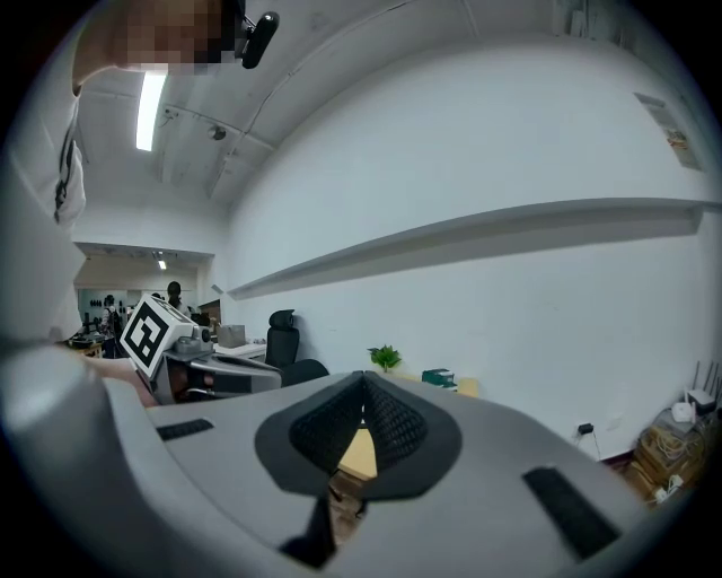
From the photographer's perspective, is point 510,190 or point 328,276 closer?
point 510,190

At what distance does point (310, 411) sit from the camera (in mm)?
62

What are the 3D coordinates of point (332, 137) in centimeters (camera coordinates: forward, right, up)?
(110.9, -25.3, 123.1)

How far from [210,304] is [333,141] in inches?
174.56

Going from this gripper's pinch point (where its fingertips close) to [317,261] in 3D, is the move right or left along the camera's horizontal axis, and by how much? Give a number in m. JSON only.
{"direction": "left", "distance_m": 0.326}

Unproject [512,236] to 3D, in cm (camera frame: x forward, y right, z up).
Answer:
(63.1, 69.7, 24.4)

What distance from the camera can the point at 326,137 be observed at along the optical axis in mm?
1149

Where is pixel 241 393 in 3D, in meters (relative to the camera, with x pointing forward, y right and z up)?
(0.142, -0.128, -0.111)

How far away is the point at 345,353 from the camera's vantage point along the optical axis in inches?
45.77

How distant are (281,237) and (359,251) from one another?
80.7 cm

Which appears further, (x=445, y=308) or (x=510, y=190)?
(x=445, y=308)

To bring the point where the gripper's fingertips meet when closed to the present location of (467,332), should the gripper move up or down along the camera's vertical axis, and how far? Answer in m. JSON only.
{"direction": "down", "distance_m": 0.160}

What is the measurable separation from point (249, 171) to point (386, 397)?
10.535 ft

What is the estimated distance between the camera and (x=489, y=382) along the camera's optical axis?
66.5 cm

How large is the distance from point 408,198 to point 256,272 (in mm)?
1667

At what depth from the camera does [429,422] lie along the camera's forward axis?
5.2 cm

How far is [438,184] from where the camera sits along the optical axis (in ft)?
2.240

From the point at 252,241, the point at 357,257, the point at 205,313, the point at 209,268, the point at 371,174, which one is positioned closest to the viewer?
the point at 371,174

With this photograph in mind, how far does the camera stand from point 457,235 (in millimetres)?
779

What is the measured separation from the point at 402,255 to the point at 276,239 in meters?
1.157

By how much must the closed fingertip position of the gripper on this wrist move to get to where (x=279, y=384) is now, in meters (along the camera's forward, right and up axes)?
(0.065, -0.091, -0.058)

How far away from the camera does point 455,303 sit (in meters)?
0.785

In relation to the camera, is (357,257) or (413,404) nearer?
(413,404)

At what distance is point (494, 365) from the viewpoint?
0.660m

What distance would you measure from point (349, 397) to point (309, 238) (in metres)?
1.210

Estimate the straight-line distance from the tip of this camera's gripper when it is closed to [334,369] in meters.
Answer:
1.268

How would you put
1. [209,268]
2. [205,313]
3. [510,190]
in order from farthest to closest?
[205,313]
[209,268]
[510,190]
